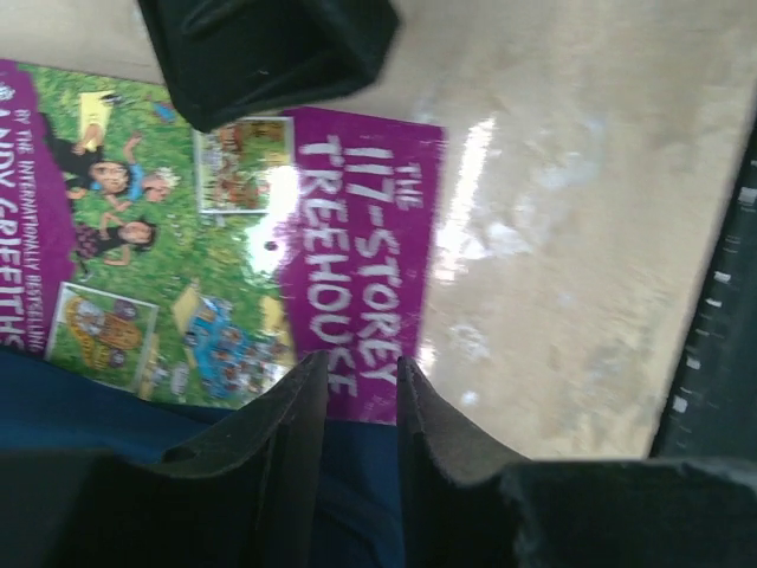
> In order to align with the blue fabric at (51, 407), should the arm translate left or right?
Left.
> Work out how far the blue fabric at (51, 407) is from the camera's viewpoint. Use cm. Roughly is fine.
Close to 16 cm.
